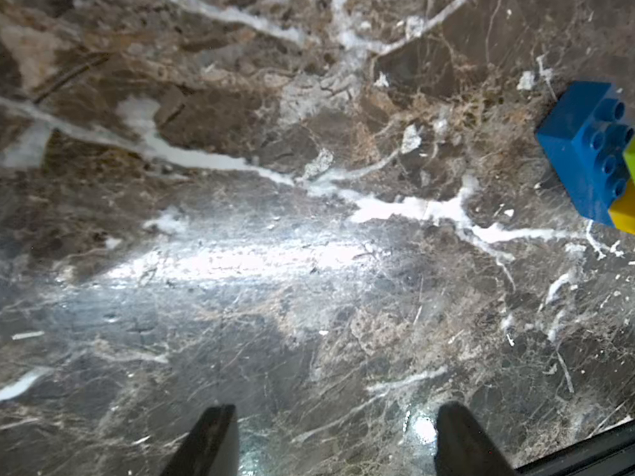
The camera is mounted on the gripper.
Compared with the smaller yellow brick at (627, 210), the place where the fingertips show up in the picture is lower.
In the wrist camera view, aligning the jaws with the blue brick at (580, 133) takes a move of 108 mm to the right and 21 mm up.
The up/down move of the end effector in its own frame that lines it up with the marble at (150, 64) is 61 mm up.
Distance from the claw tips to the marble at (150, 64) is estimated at 101 mm.
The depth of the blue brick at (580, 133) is 188 mm.
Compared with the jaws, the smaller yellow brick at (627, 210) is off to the right.
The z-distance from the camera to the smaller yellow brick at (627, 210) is 197 mm.
